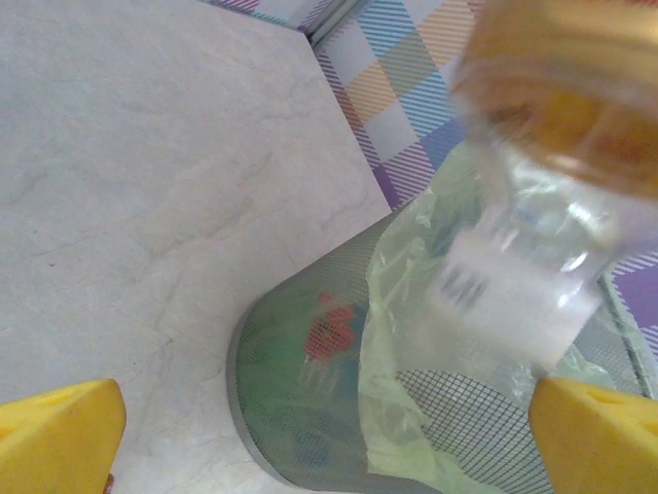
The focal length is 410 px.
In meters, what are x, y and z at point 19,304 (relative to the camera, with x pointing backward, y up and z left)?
(-0.286, -0.040, 0.218)

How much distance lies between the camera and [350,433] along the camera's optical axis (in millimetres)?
281

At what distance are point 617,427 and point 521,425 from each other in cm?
14.8

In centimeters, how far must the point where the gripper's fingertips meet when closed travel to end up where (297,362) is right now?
22.6

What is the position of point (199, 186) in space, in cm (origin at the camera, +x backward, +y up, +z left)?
(-44.2, 6.7, 13.5)

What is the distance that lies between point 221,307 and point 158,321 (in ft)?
0.217

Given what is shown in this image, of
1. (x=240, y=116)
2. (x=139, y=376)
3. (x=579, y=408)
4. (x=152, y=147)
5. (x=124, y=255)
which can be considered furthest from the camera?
(x=240, y=116)

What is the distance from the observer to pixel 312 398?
301 millimetres

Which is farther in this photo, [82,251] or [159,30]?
[159,30]

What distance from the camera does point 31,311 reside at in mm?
289

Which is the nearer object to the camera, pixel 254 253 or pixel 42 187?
pixel 42 187

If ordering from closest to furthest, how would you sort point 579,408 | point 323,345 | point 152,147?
point 579,408 → point 323,345 → point 152,147

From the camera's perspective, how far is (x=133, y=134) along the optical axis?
408mm

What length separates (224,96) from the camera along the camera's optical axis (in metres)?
0.531

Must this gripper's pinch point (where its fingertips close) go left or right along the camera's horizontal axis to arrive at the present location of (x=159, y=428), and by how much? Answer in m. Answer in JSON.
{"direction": "left", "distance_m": 0.131}

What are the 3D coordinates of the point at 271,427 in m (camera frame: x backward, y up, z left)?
(-0.338, -0.151, 0.043)

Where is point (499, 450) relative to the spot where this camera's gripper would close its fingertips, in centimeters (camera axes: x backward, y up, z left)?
(-11.4, -6.9, -9.0)

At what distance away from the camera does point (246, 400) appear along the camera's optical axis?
0.358 metres

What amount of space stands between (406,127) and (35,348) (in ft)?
2.203

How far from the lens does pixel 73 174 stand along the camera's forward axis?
1.146 ft

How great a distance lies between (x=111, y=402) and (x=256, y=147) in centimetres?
47.8

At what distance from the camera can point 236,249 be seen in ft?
1.460

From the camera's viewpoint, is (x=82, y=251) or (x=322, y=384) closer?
(x=322, y=384)

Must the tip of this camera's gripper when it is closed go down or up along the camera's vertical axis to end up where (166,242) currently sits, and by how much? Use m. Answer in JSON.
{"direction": "up", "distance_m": 0.041}

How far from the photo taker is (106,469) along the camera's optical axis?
8.7 cm

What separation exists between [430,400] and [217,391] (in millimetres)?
220

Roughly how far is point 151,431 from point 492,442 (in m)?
0.251
